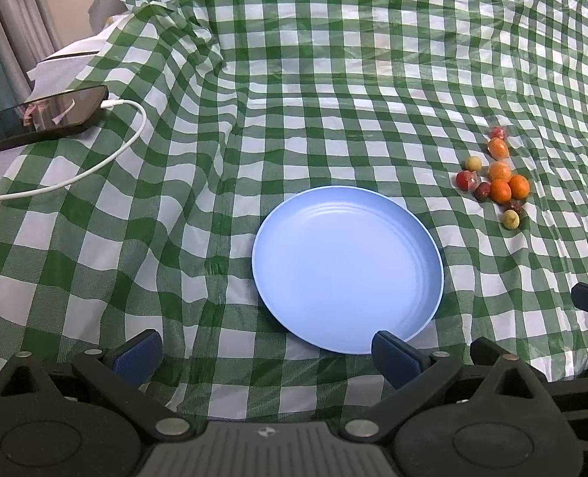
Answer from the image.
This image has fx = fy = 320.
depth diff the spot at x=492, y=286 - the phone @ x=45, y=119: 10.1 centimeters.
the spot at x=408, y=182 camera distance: 41.9 centimeters.
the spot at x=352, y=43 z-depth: 53.9 centimeters.
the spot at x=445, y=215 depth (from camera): 37.2 centimeters.
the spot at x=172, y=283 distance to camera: 28.2 centimeters.
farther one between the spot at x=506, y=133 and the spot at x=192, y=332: The spot at x=506, y=133.
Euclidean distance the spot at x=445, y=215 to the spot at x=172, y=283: 32.5 centimeters.
